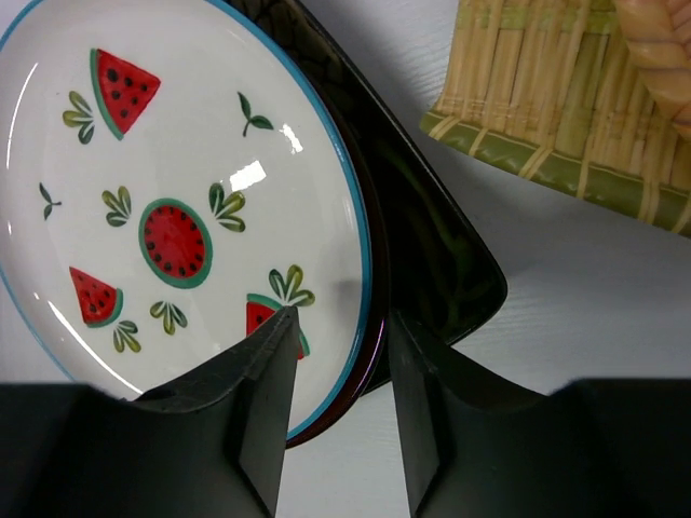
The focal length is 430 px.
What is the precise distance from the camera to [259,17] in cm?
15.0

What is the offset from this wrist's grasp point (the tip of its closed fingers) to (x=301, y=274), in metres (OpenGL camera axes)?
(-0.016, 0.014, -0.017)

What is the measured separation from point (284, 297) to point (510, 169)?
97mm

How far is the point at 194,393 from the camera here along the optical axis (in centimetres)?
7.4

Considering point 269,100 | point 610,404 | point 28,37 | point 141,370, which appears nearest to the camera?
point 610,404

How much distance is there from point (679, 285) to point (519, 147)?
0.248 ft

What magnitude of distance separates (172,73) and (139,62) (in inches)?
0.64

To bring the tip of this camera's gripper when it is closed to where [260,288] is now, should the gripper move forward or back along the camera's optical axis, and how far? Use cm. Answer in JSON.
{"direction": "forward", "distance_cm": 2.8}

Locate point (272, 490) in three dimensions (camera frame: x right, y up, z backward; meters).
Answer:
(-0.016, -0.055, -0.100)

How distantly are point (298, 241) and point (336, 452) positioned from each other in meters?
0.142

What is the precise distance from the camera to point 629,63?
0.110 meters

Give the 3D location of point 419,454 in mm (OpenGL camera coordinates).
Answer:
(16, -40, -86)

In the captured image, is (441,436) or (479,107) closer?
(441,436)

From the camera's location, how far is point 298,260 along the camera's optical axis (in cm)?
16.5

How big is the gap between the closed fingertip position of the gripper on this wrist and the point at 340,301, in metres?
0.012

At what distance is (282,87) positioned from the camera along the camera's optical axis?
143 millimetres

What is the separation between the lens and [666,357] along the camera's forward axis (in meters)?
0.148

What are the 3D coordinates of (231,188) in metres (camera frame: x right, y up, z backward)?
(-0.044, 0.027, -0.169)

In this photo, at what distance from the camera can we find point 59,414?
0.108 ft

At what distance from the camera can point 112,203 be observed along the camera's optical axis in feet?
0.644

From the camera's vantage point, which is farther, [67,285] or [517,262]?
[67,285]

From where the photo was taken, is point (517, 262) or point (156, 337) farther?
point (156, 337)

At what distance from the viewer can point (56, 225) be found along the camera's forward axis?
213mm

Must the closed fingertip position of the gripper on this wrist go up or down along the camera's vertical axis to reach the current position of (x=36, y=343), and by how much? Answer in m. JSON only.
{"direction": "down", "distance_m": 0.057}

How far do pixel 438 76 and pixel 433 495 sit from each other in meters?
0.133

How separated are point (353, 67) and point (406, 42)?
0.084ft

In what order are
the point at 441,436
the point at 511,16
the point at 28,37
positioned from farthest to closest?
the point at 28,37
the point at 511,16
the point at 441,436
